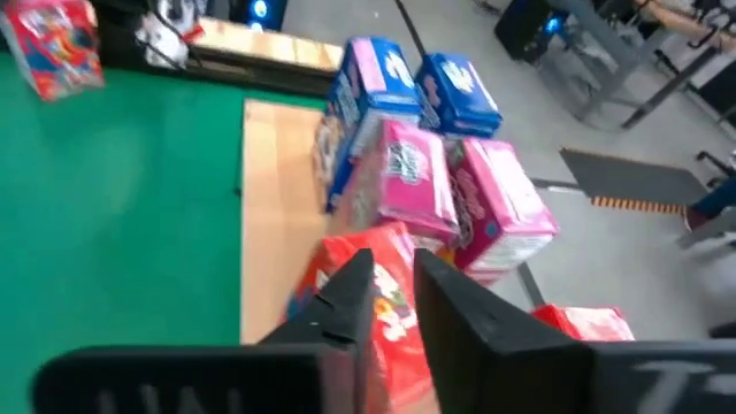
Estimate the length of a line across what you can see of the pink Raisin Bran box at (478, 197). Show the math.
True size ≈ 8.3 cm
Edges: (450, 148), (518, 265)
Size in the image = √((518 - 450)² + (265 - 148)²) = 135 px
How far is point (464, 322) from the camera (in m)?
0.07
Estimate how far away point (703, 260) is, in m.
2.22
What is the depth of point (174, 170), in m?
0.46
